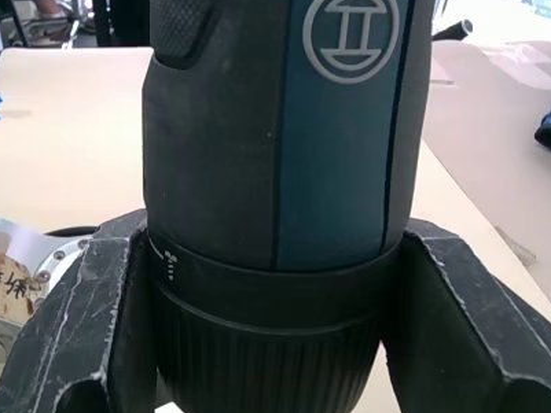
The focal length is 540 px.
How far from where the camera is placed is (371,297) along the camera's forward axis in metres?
0.078

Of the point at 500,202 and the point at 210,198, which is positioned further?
the point at 500,202

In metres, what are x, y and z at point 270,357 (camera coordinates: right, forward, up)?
(-0.001, 0.076, -0.020)

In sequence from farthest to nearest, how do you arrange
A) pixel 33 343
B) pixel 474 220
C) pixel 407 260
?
pixel 474 220 > pixel 407 260 > pixel 33 343

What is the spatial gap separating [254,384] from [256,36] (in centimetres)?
4.8

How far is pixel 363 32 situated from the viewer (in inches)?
2.43

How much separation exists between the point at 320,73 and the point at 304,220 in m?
0.018

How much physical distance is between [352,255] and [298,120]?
0.79 inches

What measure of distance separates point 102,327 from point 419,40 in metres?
0.050

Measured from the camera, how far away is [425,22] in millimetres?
66

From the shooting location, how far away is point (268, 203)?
0.218ft

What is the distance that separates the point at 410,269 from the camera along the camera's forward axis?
8.1cm

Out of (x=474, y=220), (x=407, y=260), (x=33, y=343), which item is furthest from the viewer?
(x=474, y=220)

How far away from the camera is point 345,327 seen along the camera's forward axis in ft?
0.252

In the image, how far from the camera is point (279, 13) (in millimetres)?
59

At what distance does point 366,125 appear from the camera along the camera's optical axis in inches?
2.60

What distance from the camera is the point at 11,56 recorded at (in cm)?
54.7

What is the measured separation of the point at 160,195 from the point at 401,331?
0.136ft

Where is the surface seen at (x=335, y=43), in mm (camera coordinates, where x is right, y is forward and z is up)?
(7, 61, 19)

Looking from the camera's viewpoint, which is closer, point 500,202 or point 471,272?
point 471,272

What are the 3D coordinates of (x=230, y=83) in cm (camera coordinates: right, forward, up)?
(-0.5, 6.2, 1.4)

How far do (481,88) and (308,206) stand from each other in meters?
0.578

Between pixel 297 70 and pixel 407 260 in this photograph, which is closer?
pixel 297 70
